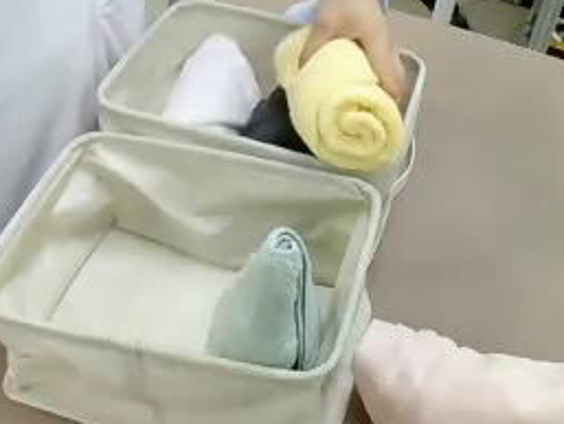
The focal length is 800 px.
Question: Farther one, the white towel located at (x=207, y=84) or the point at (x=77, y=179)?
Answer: The white towel located at (x=207, y=84)

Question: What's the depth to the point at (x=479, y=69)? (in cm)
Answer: 109.5 centimeters

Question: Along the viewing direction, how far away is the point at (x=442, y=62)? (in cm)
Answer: 109.5 centimeters

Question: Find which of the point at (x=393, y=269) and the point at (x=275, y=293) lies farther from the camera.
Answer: The point at (x=393, y=269)

